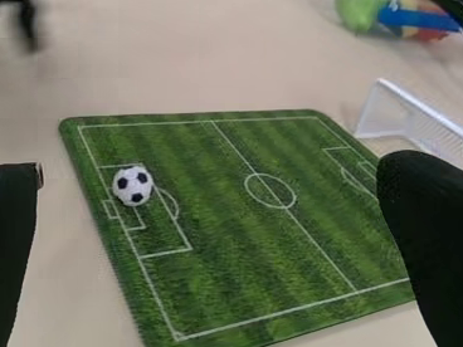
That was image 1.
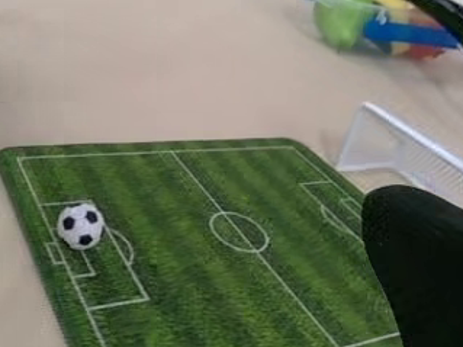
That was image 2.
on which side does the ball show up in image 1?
left
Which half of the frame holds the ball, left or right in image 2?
left
